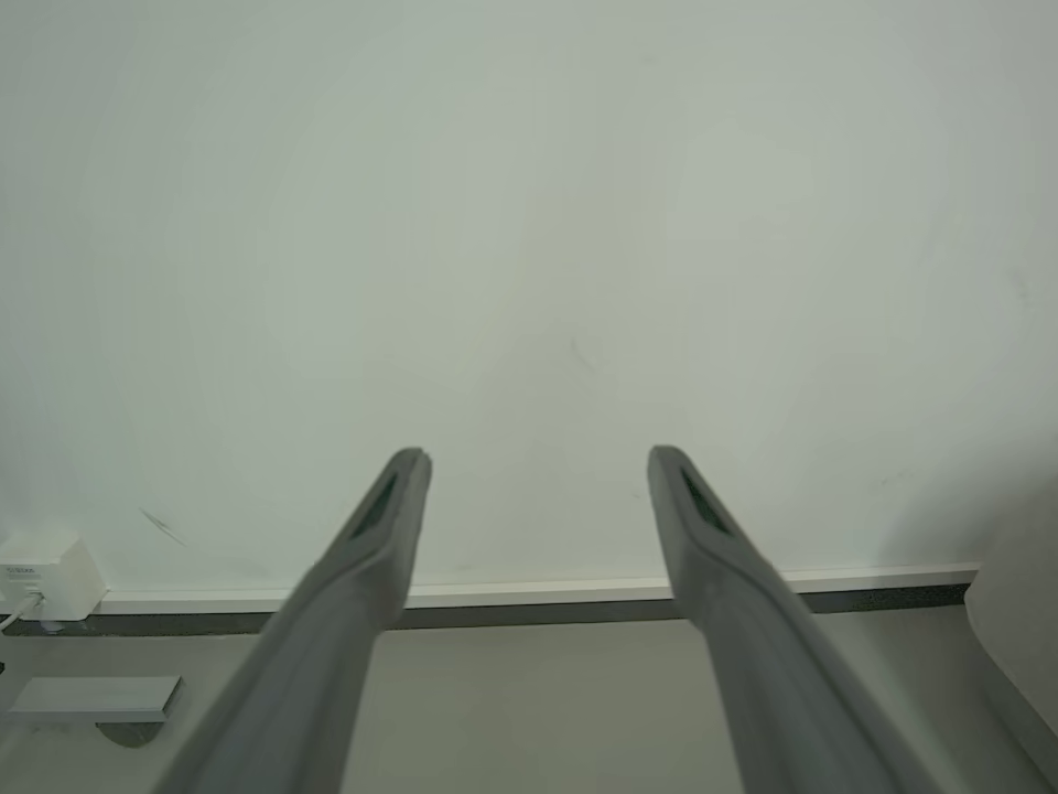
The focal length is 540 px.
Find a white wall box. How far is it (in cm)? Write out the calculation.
Location: (41, 575)
Edges: (21, 532), (71, 620)
Size in pixels = √((71 − 21)² + (620 − 532)²) = 101 px
Physical size ≈ 11.4 cm
Distance = focal length × physical size ÷ size in pixels = 540 × 11.4 ÷ 101 = 61.0 cm
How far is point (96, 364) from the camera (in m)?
0.501
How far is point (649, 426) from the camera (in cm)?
55.5
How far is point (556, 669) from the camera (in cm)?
63.0
